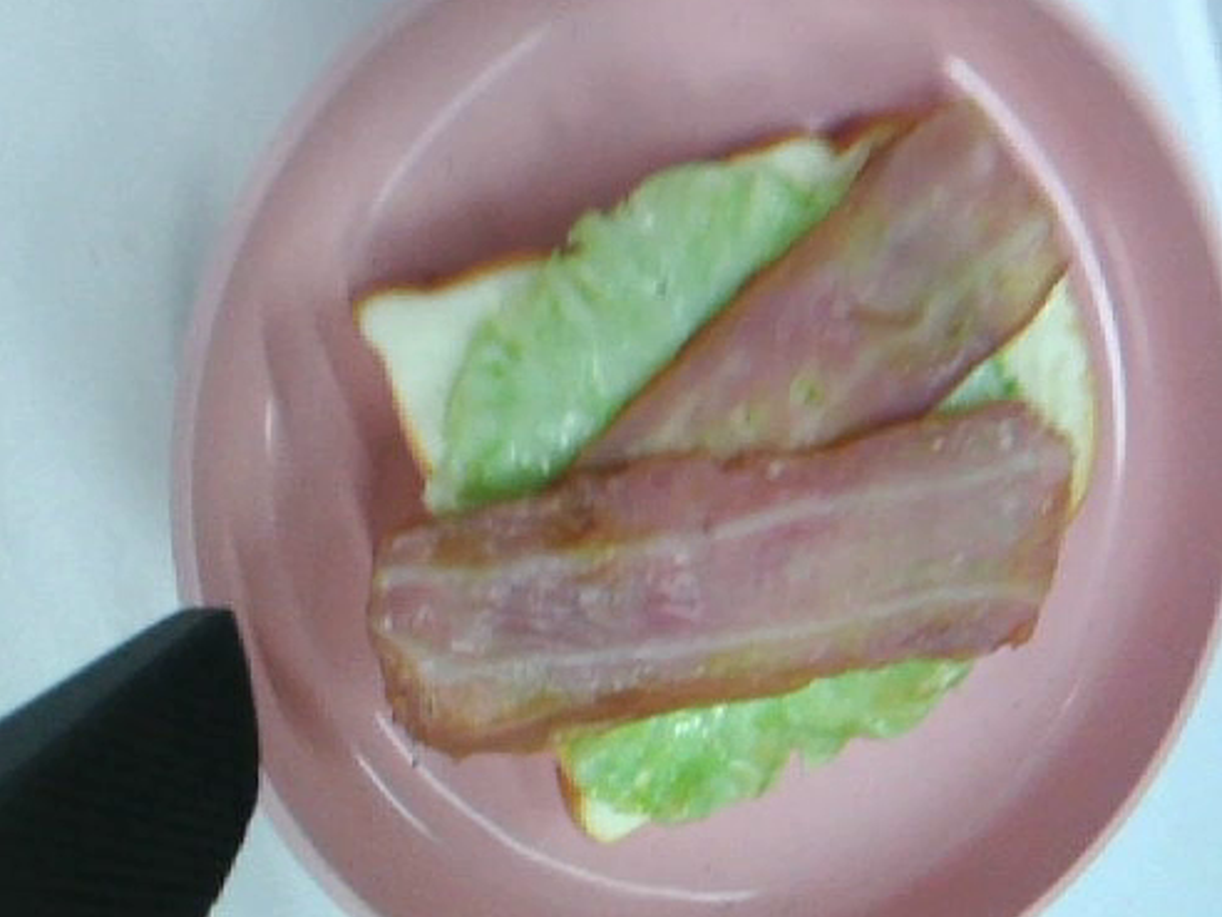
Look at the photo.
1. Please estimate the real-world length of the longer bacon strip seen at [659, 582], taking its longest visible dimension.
0.132 meters, roughly.
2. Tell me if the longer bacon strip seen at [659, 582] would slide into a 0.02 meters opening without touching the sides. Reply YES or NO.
NO
